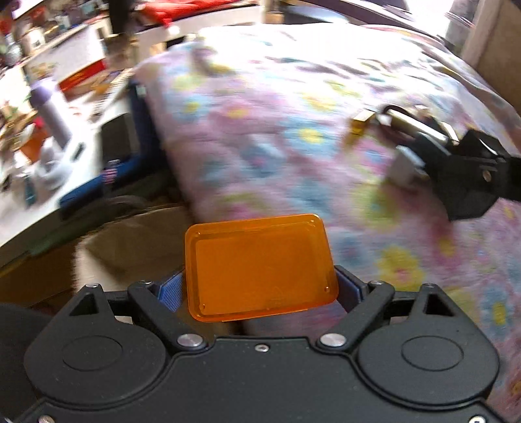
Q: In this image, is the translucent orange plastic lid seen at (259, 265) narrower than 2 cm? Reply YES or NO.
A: NO.
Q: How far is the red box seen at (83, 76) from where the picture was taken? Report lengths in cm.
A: 51.2
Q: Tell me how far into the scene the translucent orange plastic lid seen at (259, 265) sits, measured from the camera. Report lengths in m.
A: 0.124
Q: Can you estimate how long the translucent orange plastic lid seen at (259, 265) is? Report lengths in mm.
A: 80
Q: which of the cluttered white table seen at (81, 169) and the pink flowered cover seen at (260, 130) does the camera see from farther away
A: cluttered white table
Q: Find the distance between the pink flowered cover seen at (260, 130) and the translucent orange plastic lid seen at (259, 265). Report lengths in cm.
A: 19.6
